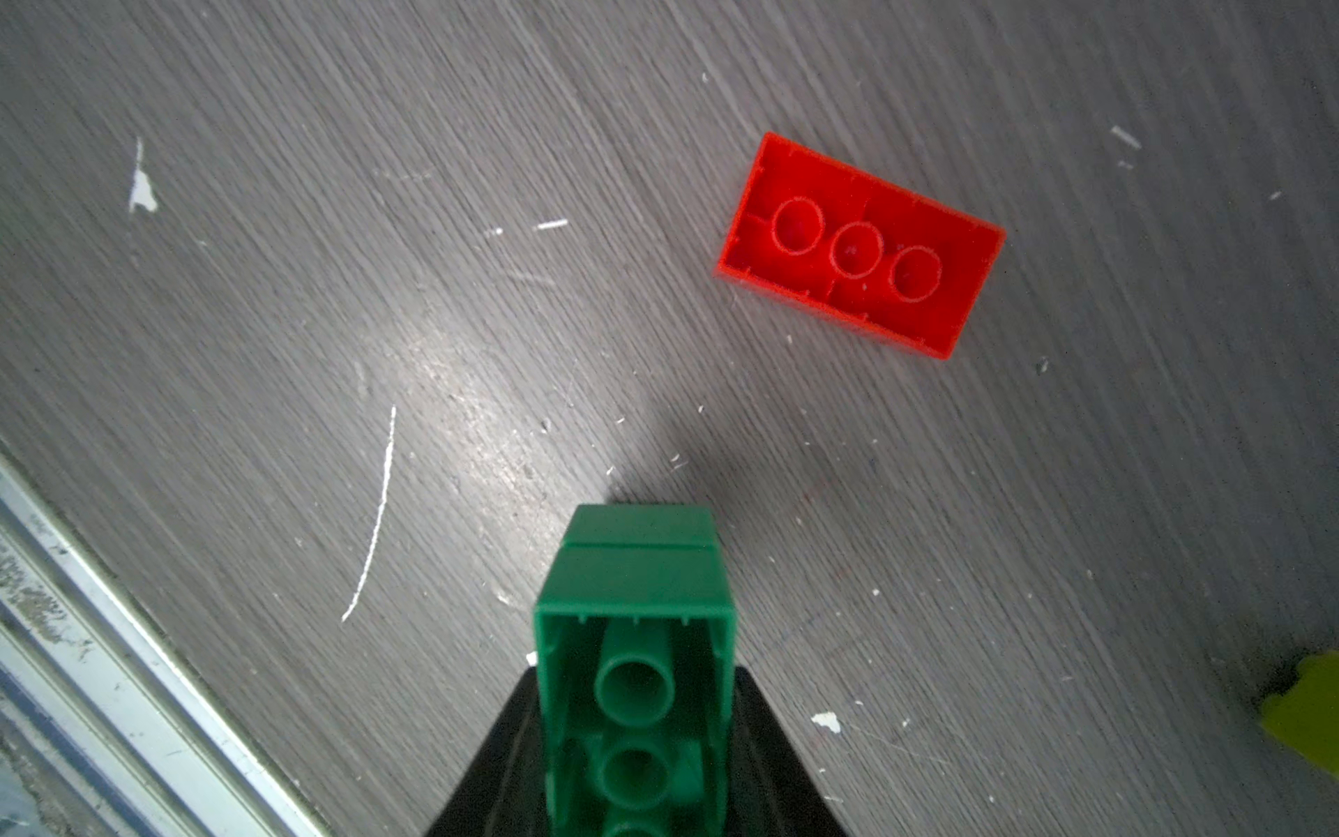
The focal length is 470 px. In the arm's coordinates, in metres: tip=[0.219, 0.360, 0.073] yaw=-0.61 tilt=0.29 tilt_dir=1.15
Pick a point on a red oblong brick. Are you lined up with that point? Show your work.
Red oblong brick: at (862, 246)
Spot straight below the gripper: (650, 689)
Offset right in the picture ~ 0.051 m
Offset up in the picture ~ 0.088 m
Picture right, in the arm's axes = (cos(yaw), sin(yaw)) = (cos(-0.61), sin(-0.61)) = (0.820, -0.573)
Picture up, in the arm's axes = (-sin(yaw), cos(yaw)) = (0.573, 0.820)
Move = offset right * picture right + offset up * picture up = 0.051 * (0.820, -0.573) + 0.088 * (0.573, 0.820) = (0.092, 0.043) m
New position = tip + move = (0.219, 0.360) + (0.092, 0.043) = (0.311, 0.403) m
Length of the move = sqrt(0.092**2 + 0.043**2) = 0.102 m
Lined up (within 0.02 m)? 0.102 >= 0.02, so no
